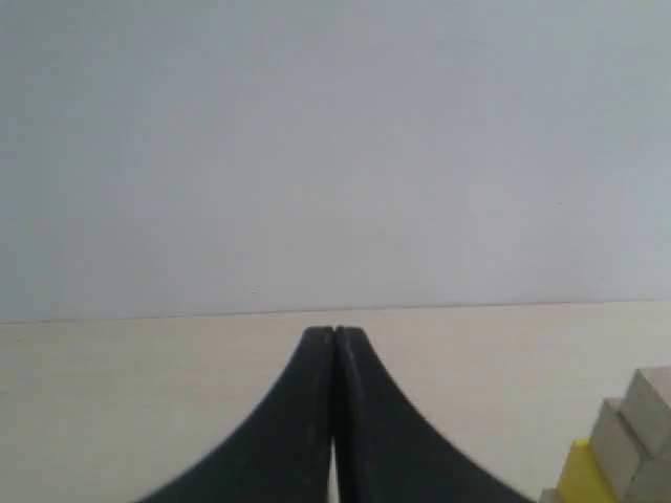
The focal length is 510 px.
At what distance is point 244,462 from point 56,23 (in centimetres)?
54.6

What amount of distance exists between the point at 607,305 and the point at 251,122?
0.57 meters

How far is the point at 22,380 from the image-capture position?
2.011 ft

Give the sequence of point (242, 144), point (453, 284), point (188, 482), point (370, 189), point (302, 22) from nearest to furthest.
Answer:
point (188, 482) → point (302, 22) → point (242, 144) → point (370, 189) → point (453, 284)

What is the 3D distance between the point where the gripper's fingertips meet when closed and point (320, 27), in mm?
465

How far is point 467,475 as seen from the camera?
0.212ft

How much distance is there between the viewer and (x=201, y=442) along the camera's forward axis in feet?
1.79

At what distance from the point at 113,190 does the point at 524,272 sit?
21.72 inches

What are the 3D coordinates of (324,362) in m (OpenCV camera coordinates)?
(-0.002, 0.025, 0.097)

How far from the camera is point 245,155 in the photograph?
59.2cm

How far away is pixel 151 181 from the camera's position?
0.60 meters

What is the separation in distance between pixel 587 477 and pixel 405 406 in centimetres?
36.8

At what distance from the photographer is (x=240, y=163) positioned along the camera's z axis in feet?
1.96

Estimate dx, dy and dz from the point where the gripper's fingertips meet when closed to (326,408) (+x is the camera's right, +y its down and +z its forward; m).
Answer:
(-0.003, -0.002, -0.034)

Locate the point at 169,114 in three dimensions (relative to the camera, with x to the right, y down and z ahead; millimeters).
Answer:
(-176, -122, 557)

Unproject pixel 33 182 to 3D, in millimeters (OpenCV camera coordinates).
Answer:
(-339, -51, 589)

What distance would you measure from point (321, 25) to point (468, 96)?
18.2cm

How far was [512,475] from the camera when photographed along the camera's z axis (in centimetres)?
52.1

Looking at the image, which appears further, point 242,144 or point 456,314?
point 456,314

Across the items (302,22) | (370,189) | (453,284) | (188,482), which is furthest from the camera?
(453,284)

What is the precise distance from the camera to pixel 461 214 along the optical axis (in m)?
0.67

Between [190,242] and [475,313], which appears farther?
[475,313]

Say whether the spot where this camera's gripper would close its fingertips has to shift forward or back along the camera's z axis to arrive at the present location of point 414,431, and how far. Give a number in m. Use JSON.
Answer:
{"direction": "back", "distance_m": 0.044}

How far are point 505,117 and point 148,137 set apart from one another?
0.40 metres

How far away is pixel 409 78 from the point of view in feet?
1.84

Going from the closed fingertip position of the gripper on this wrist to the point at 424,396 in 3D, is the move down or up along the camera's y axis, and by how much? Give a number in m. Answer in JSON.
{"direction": "down", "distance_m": 0.165}

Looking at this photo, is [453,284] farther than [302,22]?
Yes
